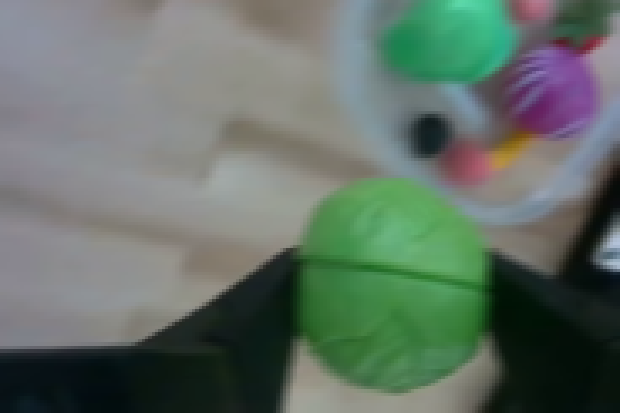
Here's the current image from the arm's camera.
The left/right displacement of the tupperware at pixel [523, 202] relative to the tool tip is 10.9 cm to the right.
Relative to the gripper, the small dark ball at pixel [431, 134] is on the right.
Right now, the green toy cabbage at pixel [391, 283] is 2.8 cm from the gripper tips.
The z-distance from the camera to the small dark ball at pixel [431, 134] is 23.9 cm.
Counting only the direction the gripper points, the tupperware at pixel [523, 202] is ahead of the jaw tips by 17.3 cm.
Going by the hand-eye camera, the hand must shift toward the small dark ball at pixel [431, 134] up.
